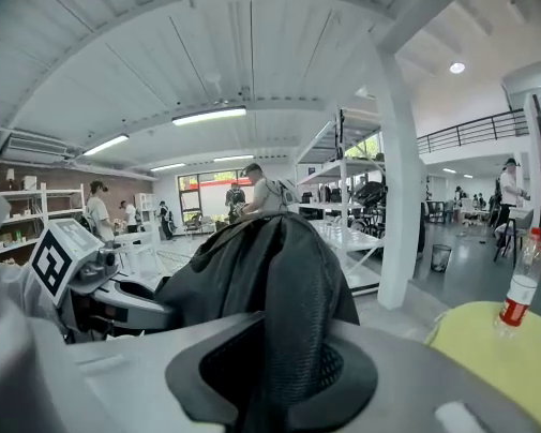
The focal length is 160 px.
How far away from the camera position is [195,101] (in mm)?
2190

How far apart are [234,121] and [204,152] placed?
164.3cm

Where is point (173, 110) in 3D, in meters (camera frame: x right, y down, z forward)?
(-1.650, -1.819, 2.293)

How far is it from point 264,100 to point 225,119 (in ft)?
3.028

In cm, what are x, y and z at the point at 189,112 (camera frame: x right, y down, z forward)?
(-136.1, -177.1, 234.3)

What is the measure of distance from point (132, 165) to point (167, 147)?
1.543 metres

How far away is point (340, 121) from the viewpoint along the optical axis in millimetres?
1231

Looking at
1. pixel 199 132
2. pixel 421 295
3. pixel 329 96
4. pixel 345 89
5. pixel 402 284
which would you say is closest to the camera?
pixel 421 295

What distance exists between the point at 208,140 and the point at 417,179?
414.3cm

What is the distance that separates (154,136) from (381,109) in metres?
4.030

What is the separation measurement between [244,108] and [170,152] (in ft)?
9.863

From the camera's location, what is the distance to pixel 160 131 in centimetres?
282.4

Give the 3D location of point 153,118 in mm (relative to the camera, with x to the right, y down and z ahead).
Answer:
(-2051, -1765, 2307)

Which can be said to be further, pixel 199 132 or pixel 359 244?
pixel 199 132

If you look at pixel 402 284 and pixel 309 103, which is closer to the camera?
pixel 402 284

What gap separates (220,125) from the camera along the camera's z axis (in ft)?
10.265

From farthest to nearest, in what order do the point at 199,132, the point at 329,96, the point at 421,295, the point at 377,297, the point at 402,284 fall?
the point at 199,132, the point at 329,96, the point at 377,297, the point at 402,284, the point at 421,295

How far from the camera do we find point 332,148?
2.188 metres

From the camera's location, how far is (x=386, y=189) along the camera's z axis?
1.261m

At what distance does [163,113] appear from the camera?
227.2cm

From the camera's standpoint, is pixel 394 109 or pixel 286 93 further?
pixel 286 93

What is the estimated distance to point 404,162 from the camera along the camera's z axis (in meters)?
1.078

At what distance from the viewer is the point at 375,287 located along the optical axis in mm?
1500
